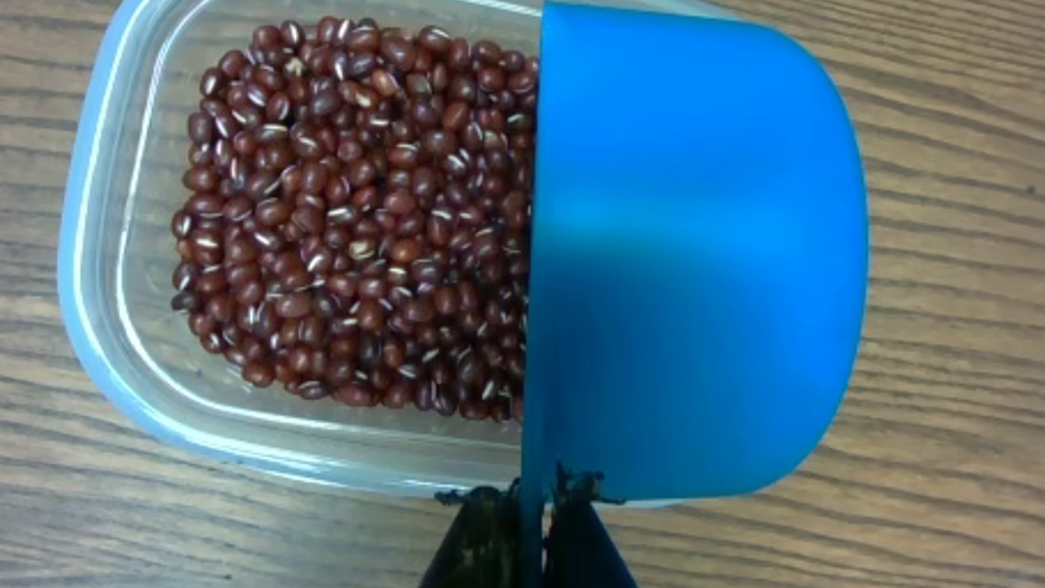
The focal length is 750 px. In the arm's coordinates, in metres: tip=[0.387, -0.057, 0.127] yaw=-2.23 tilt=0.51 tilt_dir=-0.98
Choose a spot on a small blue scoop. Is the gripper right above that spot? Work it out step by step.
Small blue scoop: at (703, 384)
Spot straight below the gripper: (484, 417)
Offset right in the picture ≈ 0.020 m
Offset up in the picture ≈ 0.018 m
Picture right, in the arm's axes = (cos(yaw), sin(yaw)) = (cos(-2.23), sin(-2.23)) = (-0.612, -0.790)
Picture up, in the arm's axes = (-sin(yaw), cos(yaw)) = (0.790, -0.612)
Move = offset right * picture right + offset up * picture up = 0.020 * (-0.612, -0.790) + 0.018 * (0.790, -0.612) = (0.002, -0.027) m
Goal = tip + move = (0.387, -0.057) + (0.002, -0.027) = (0.389, -0.084) m
Length of the move = sqrt(0.002^2 + (-0.027)^2) = 0.027 m
Lined up (within 0.02 m)? 0.027 >= 0.02, so no
